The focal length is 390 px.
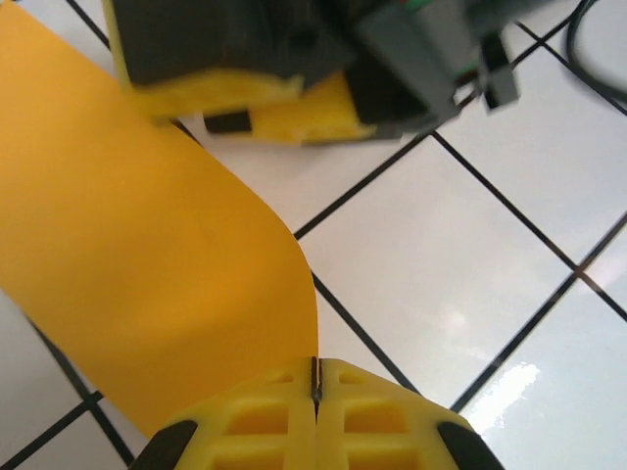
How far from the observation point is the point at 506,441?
158 mm

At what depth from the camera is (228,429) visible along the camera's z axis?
66mm

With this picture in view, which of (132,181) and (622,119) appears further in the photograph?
(622,119)

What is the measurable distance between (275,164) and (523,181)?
12.7 cm

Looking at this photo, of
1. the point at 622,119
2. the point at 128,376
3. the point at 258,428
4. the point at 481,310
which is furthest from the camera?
the point at 622,119

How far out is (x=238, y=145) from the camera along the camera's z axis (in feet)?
0.628

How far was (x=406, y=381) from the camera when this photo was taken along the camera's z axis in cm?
16.3

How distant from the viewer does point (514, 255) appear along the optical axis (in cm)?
18.5

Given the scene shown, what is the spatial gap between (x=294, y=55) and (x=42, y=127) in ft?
0.530

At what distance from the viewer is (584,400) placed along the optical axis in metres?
0.165

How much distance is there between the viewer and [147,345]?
0.513 ft

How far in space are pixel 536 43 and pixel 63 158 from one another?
0.876ft

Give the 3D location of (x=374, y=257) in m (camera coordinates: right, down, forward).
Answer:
(0.029, 0.009, 0.179)

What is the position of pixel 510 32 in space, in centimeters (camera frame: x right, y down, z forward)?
(12.0, -12.3, 23.1)

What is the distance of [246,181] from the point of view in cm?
18.6

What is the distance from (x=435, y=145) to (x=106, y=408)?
19.2cm

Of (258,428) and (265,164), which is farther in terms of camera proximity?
(265,164)

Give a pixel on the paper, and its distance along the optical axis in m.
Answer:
[147, 264], 0.165 m
